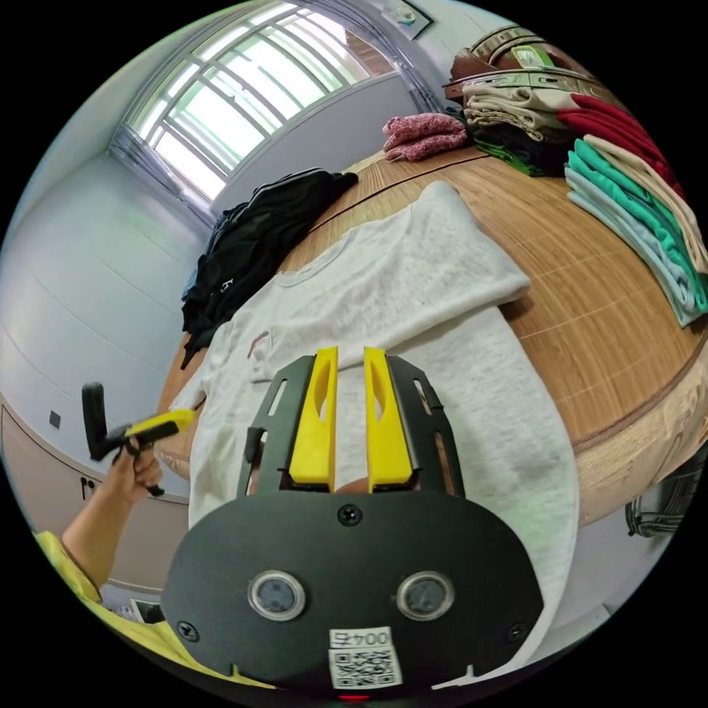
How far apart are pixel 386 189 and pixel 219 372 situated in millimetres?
741

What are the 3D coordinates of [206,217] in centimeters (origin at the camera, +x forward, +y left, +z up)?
(171.0, 179.3, 171.6)

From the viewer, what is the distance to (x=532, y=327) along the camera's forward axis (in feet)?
0.533

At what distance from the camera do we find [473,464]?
0.449 feet

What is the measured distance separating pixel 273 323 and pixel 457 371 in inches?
14.56

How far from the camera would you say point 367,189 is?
1.964ft

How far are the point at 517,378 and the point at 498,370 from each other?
1.9 cm

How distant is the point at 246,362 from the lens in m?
0.421

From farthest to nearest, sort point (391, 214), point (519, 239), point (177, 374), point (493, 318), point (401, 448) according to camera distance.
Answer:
point (177, 374)
point (391, 214)
point (519, 239)
point (493, 318)
point (401, 448)

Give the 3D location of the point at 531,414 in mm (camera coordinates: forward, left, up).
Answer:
(121, -137, -42)

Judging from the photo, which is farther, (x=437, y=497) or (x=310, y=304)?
(x=310, y=304)

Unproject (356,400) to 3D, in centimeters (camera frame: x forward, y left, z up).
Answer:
(23.2, -0.1, -4.6)

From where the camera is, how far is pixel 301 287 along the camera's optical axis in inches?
17.94

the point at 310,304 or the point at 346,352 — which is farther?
the point at 310,304

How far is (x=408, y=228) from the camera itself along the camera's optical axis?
12.31 inches

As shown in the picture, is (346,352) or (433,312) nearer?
(433,312)

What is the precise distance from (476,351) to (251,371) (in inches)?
15.38

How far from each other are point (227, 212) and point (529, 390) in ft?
3.598

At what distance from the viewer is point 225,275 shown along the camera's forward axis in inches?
25.93

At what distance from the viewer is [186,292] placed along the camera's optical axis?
97.1 centimetres

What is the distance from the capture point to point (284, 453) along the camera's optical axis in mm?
66

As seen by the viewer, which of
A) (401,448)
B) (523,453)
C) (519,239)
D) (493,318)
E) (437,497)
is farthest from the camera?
(519,239)

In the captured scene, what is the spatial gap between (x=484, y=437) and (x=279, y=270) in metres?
0.718
